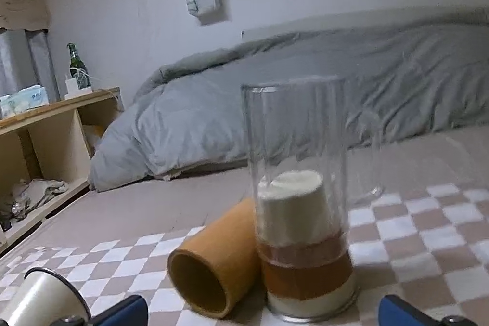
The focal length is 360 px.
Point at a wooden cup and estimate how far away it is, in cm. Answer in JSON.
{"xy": [214, 269], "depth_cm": 27.5}
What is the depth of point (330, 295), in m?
0.272
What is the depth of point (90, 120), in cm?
137.0
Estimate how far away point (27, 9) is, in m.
1.121
